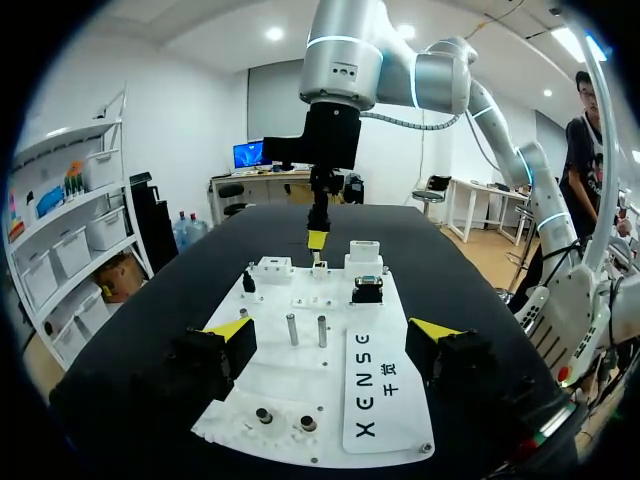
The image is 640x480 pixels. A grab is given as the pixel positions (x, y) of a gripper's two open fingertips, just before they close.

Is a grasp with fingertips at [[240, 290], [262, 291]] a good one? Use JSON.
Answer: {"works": true}

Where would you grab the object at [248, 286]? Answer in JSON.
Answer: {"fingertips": [[239, 290], [262, 291]]}

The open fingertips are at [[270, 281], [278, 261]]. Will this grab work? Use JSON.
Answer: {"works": true}

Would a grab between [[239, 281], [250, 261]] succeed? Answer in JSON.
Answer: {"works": false, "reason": "misses"}

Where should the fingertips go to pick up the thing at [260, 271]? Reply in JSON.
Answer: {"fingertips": [[251, 270], [299, 264]]}

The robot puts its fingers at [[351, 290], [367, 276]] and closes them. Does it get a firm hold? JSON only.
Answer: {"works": false, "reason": "finger_hits_object"}

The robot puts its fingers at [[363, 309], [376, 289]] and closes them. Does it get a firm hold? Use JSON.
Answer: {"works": true}

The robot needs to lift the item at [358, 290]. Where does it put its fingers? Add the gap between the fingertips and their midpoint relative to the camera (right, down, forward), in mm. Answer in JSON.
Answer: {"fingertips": [[339, 308], [388, 289]], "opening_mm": 79, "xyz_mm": [47, 70, 262]}

